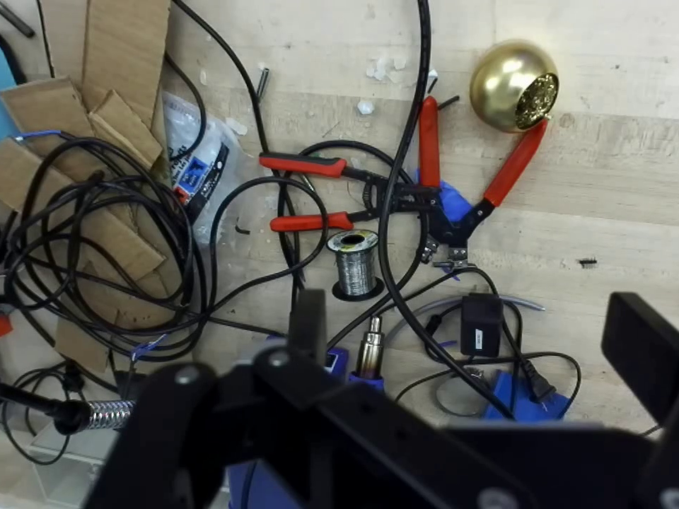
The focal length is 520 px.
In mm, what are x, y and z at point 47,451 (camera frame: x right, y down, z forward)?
(-395, 267, 727)

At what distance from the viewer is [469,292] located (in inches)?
20.73

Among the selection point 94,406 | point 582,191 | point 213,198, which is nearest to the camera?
point 582,191

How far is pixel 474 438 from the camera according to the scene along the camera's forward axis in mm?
92

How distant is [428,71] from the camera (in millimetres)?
433

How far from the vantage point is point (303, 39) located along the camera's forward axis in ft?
1.503

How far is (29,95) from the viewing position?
496 millimetres

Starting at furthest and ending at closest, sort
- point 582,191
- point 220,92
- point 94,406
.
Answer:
point 94,406
point 220,92
point 582,191

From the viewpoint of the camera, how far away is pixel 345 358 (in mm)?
580

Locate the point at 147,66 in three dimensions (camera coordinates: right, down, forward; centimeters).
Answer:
(-17.2, -17.0, 47.9)

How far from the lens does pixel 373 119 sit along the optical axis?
0.473 meters

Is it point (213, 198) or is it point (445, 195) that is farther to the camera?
point (213, 198)

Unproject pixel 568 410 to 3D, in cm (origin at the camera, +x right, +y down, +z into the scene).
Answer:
(25.3, 17.2, 55.9)

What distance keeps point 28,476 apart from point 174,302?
0.403 metres

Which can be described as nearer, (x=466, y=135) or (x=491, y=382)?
(x=466, y=135)

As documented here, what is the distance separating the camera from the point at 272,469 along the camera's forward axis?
11.6 centimetres

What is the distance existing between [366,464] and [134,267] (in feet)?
1.750

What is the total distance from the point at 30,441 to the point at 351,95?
2.240 ft

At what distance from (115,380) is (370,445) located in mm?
659

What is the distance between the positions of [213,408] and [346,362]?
1.592 ft

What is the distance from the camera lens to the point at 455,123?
458 mm

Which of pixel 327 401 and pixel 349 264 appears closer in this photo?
pixel 327 401

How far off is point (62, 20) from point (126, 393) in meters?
0.418
